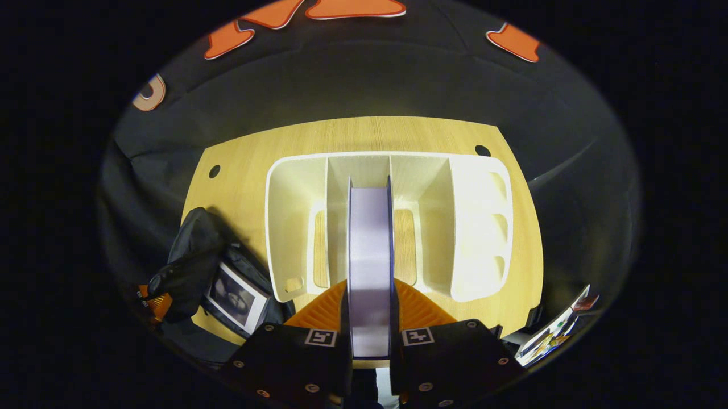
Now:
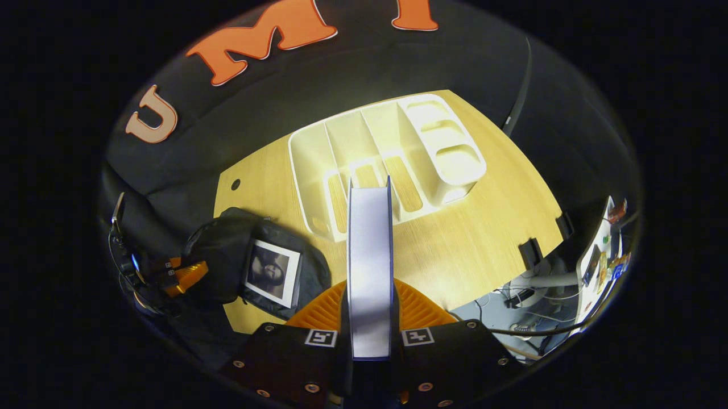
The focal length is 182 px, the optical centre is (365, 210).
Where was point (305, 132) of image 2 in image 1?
[297, 162]
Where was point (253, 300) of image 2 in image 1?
[214, 313]
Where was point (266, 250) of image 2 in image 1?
[231, 279]
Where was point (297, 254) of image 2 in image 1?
[263, 298]
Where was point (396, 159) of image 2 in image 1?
[407, 212]
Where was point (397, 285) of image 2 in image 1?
on the gripper
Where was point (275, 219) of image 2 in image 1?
[246, 239]
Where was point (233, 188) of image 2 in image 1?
[211, 175]
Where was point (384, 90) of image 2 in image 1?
[426, 105]
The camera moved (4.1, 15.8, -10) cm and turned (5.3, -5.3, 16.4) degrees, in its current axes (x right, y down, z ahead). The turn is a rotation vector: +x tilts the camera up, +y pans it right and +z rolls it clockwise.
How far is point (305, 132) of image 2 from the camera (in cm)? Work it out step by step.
Match in image 1: (297, 162)
Lens distortion: too large to triangulate
Estimated depth ≈ 33.3 cm
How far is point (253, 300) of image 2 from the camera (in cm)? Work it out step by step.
Match in image 1: (214, 313)
Lens distortion: too large to triangulate
Estimated depth ≈ 36.8 cm
